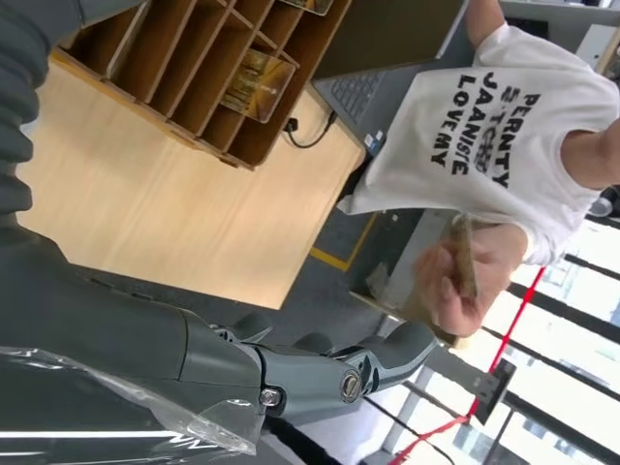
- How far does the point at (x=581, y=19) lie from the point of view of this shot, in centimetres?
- 248.8 cm.
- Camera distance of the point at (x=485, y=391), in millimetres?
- 3081 mm.
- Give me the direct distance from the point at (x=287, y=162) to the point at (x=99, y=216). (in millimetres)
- 271 mm.
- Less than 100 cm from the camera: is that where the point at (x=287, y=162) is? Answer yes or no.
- Yes.
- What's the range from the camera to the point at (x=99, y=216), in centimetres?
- 41.0 cm.
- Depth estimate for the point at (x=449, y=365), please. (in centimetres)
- 323.1 cm.
